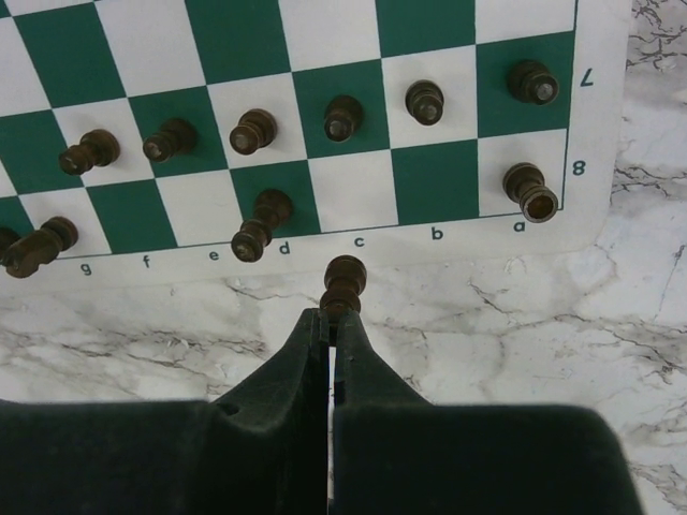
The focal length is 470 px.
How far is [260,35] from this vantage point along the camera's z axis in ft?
0.61

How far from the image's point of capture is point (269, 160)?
0.21 meters

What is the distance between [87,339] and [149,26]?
0.18m

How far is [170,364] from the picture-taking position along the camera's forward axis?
0.28 metres

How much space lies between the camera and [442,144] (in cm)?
20.0

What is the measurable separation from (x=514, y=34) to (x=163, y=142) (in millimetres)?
143

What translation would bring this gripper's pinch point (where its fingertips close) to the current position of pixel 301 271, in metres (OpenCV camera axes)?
(-0.019, -0.012, 0.088)

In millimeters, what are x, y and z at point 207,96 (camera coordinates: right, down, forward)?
(-58, -69, 200)

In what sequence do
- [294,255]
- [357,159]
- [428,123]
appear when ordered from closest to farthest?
1. [428,123]
2. [357,159]
3. [294,255]

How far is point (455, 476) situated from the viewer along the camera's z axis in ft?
0.10

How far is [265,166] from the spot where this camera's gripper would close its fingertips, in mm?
94

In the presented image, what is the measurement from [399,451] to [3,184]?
0.27 metres

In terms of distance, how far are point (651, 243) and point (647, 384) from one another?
0.295 ft

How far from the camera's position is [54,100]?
0.21 meters

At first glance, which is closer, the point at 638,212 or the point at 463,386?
the point at 638,212

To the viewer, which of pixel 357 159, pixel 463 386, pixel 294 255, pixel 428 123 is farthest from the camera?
pixel 463 386

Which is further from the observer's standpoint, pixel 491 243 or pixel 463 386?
pixel 463 386

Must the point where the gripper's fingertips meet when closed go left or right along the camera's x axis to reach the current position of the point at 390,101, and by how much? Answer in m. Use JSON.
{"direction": "right", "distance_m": 0.022}

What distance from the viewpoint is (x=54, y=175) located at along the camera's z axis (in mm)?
225

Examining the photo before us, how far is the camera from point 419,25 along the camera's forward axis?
17.9cm

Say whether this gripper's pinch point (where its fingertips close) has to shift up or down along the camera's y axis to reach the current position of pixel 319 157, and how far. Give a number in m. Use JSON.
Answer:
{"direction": "up", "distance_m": 0.064}

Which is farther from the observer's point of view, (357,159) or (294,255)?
(294,255)

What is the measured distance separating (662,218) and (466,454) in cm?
22.4

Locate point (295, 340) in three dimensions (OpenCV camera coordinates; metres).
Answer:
(-0.011, 0.020, 0.113)

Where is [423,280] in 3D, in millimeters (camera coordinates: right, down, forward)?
(40, 12, 235)

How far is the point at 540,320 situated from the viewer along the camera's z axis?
0.784 ft

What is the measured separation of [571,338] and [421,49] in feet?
0.54
